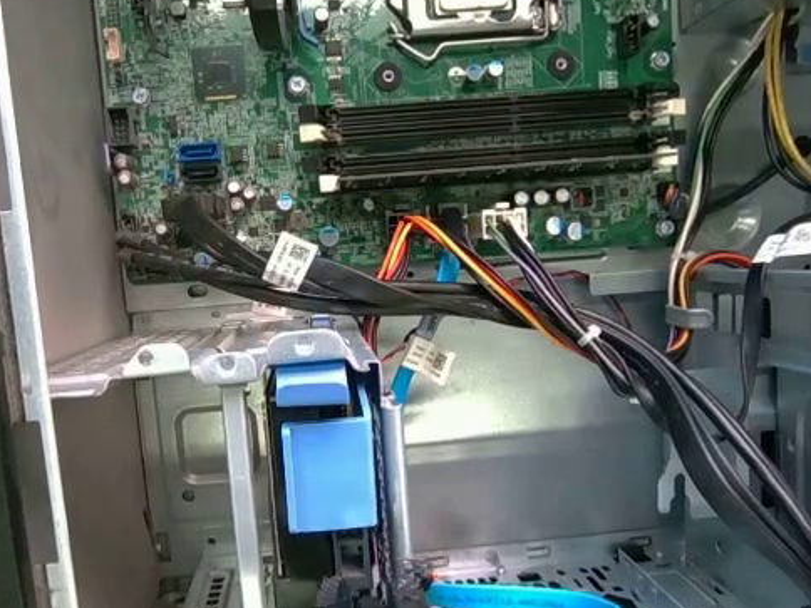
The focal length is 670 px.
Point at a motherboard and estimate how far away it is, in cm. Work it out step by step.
Location: (327, 81)
Edges: (104, 93), (676, 93)
Size in pixels = 676 - 104 = 572 px
Real size ≈ 23.9 cm
Depth = focal length · real size / size in pixels = 670 · 23.9 / 572 = 28.0 cm
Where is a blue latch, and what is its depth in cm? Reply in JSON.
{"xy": [327, 456], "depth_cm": 15.4}
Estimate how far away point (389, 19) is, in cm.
27.9
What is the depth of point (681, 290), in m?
0.274
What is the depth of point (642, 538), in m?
0.324
